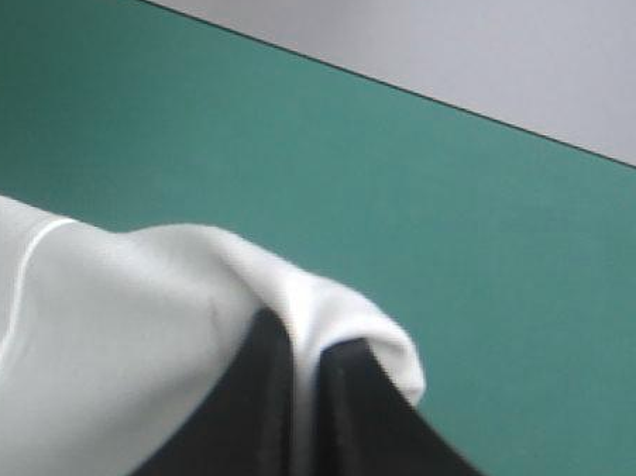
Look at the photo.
**Question:** Estimate how far from the lens point (505,428) is. Give it in centimeters.
**Answer:** 37 cm

**Question:** Point (485,302) closer than 70 cm to the lens?
**Answer:** Yes

**Question:** What depth would a depth sensor at the camera report for point (622,259) in centimeters?
**Answer:** 43 cm

**Question:** Tell me the distance from the viewpoint to point (557,192). Give it in centimeters.
**Answer:** 43 cm

